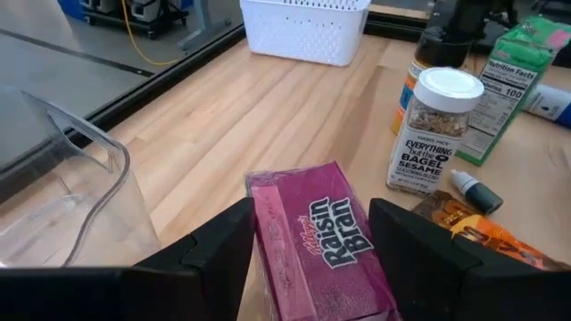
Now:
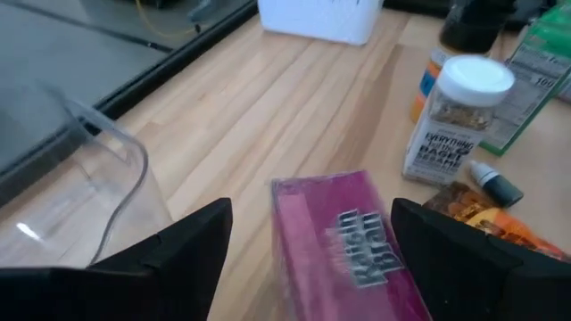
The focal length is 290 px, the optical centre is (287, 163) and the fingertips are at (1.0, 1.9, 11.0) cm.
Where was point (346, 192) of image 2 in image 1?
[318, 182]
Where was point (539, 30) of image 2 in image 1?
[503, 46]
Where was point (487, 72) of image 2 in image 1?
[458, 81]
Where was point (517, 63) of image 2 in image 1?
[487, 76]
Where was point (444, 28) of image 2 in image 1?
[419, 47]
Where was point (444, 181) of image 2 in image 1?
[427, 189]
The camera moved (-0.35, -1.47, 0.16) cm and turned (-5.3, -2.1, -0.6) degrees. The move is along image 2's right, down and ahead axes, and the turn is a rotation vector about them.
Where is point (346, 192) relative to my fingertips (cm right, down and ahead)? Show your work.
In image 1: (318, 182)
Lens distortion: small
With the camera's turn undone = (318, 182) rotated by (5.3, 2.1, 0.6) degrees = (329, 156)
Parallax in y = 156 - 192 = -36 px
Pixels from centre = 156 - 163 = -7 px
Depth = (focal length · move down - pixels from centre · move ahead) / parallax = (290 · (-1.47) - (-7) · 0.16) / (-36) = (-426.3 - (-1.12)) / (-36) = -425.18 / (-36) = 11.8 cm
Right of the camera = (x - centre x) · depth / focal length = (346 - 287) · 11.8 / 290 = 2.4 cm
Down from the camera = (y - centre y) · depth / focal length = (192 - 163) · 11.8 / 290 = 1.2 cm
From the fingertips = (right, down, depth) - fingertips = (2.4, 1.2, 11.8) - (1.0, 1.9, 11.0) = (1.4, -0.7, 0.8) cm
Between the fingers? maybe
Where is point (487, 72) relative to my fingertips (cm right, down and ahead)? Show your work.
In image 1: (458, 81)
Lens distortion: small
With the camera's turn undone = (458, 81) rotated by (5.3, 2.1, 0.6) degrees = (479, 51)
Parallax in y = 51 - 72 = -21 px
Pixels from centre = 51 - 163 = -112 px
Depth = (focal length · move down - pixels from centre · move ahead) / parallax = (290 · (-1.47) - (-112) · 0.16) / (-21) = (-426.3 - (-17.92)) / (-21) = -408.38 / (-21) = 19.4 cm
Right of the camera = (x - centre x) · depth / focal length = (487 - 287) · 19.4 / 290 = 13.4 cm
Down from the camera = (y - centre y) · depth / focal length = (72 - 163) · 19.4 / 290 = -6.1 cm
From the fingertips = (right, down, depth) - fingertips = (13.4, -6.1, 19.4) - (1.0, 1.9, 11.0) = (12.4, -8.0, 8.4) cm
Between the fingers? no
